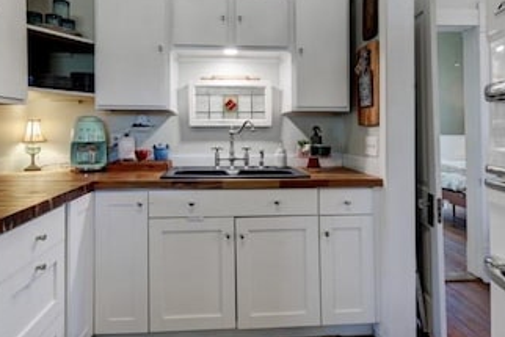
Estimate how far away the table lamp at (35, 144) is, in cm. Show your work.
Opposite edges: (34, 118), (34, 171)
Real span ≈ 34.5 cm
Span in the image = 171 − 118 = 53 px
Focal length ≈ 370 px
Distance = focal length × real span ÷ span in the image = 370 × 34.5 ÷ 53 = 240.8 cm
